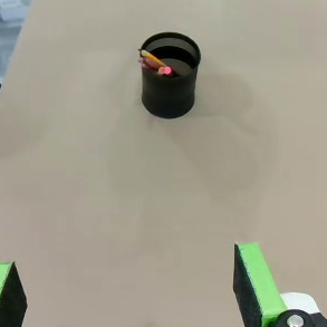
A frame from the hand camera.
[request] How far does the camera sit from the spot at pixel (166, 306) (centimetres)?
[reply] 48.4 centimetres.
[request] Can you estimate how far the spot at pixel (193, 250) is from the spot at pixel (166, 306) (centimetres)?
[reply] 8.0 centimetres.
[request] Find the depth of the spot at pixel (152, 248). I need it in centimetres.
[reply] 51.6 centimetres.
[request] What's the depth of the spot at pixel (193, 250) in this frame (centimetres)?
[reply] 51.6 centimetres.
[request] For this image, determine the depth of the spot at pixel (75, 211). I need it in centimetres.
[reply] 53.5 centimetres.
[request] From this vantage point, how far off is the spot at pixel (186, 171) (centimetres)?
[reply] 56.5 centimetres.
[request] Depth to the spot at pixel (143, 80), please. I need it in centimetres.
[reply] 55.8 centimetres.
